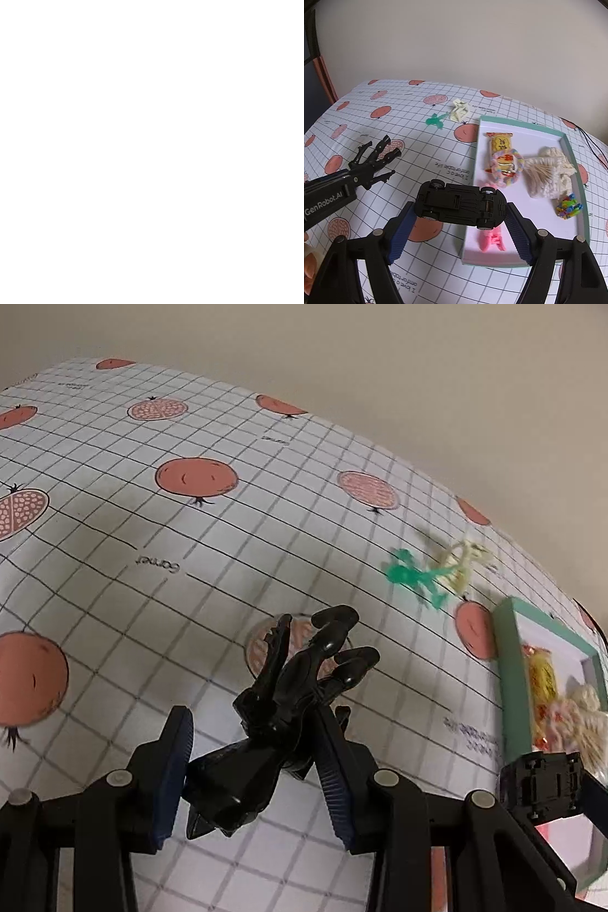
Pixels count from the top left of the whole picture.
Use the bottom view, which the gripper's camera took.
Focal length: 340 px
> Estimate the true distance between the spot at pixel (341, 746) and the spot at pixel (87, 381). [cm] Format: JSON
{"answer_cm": 53}
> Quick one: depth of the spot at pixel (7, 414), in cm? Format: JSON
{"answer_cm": 25}
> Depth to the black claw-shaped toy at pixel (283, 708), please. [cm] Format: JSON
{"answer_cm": 11}
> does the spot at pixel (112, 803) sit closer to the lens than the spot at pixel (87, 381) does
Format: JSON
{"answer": true}
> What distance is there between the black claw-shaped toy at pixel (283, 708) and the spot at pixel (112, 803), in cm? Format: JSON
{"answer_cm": 6}
